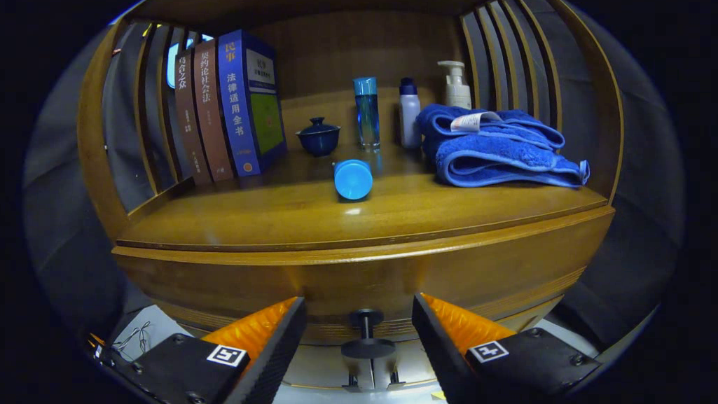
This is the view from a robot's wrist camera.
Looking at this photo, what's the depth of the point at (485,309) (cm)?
15 cm from the camera.

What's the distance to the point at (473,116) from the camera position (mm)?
The camera is 181 mm from the point at (473,116).

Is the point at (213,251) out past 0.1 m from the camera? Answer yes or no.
yes

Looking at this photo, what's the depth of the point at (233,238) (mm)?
Estimated at 147 mm.

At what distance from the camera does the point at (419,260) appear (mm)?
I'd estimate 124 mm.

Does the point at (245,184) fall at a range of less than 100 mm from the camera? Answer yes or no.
no

